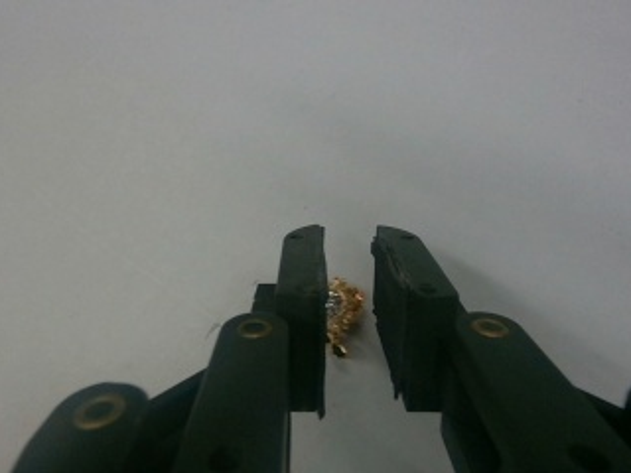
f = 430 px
Query: Need depth of pixel <420, 136> from the camera.
Result: The z-distance from the camera to pixel <420, 136> is 0.146 m.
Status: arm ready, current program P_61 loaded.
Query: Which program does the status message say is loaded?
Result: P_61
Query: how far away is the white desk near <91, 148> from the camera in this shot
Result: The white desk near <91, 148> appears at a camera distance of 0.166 m.
Query: depth from camera for pixel <470, 154>
Result: The estimated depth of pixel <470, 154> from the camera is 0.141 m.
Query: How far away from the viewer does pixel <251, 85> sit?
Result: The range from the camera to pixel <251, 85> is 0.165 m.
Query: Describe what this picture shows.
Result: A dark two-fingered gripper is positioned around a small gold-coloured, ornate object on a plain pale surface.
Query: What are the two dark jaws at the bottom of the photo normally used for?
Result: They are used for gripping and picking up objects.
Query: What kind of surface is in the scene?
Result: It is a plain, smooth surface that looks white or pale grey.
